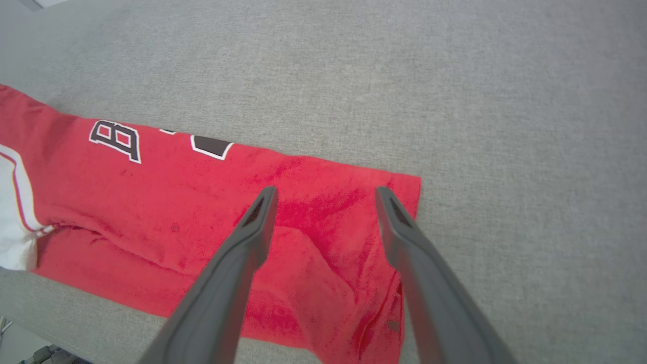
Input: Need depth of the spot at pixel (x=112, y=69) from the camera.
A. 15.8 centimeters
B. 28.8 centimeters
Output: B
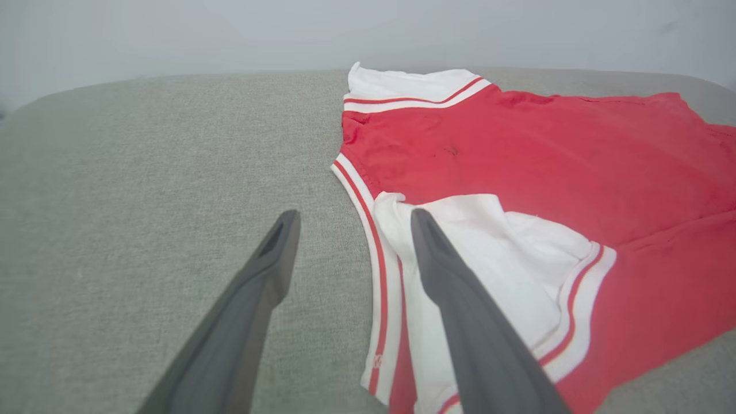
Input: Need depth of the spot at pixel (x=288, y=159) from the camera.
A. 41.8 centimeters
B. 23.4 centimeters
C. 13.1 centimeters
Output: B
